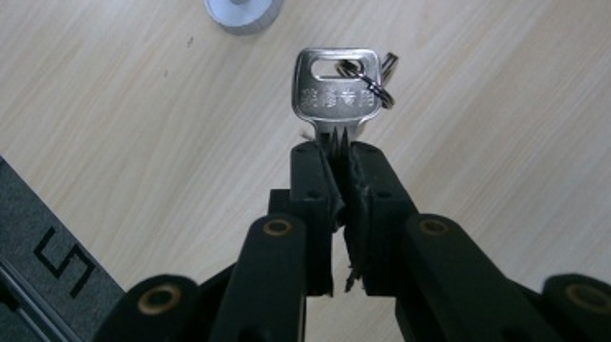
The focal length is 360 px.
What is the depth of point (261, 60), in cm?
27.9
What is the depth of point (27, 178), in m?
0.312
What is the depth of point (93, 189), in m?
0.298
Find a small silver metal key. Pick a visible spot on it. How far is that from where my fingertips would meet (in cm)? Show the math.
Where the fingertips would meet: pixel (335, 168), depth ≈ 11.4 cm
Small silver metal key: pixel (336, 104), depth ≈ 11.4 cm
Forward = object depth − fingertip depth = 11.4 − 11.4 = 0.0 cm
Right of the fingertips ≈ 0.1 cm
Down from the fingertips ≈ -2.0 cm
Distance = √(forward² + right² + down²) = √(0.0² + 0.1² + (-2.0)²) = 2.0 cm
